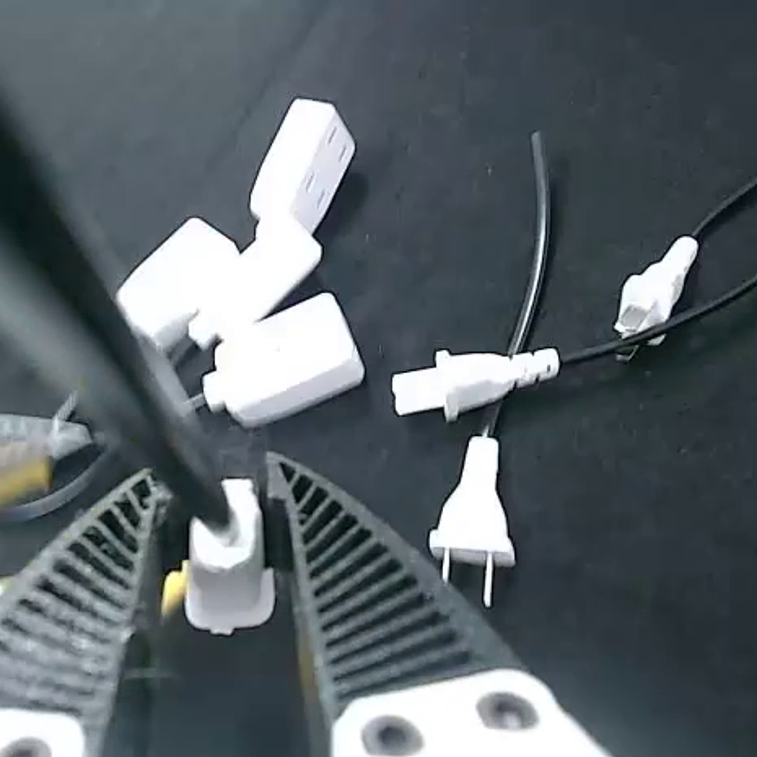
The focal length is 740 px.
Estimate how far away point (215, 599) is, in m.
0.12
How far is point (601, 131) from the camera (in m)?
0.29
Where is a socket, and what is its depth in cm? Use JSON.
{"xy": [282, 362], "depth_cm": 25.9}
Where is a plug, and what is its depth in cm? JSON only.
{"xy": [225, 572], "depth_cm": 11.6}
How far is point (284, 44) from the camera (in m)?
0.38
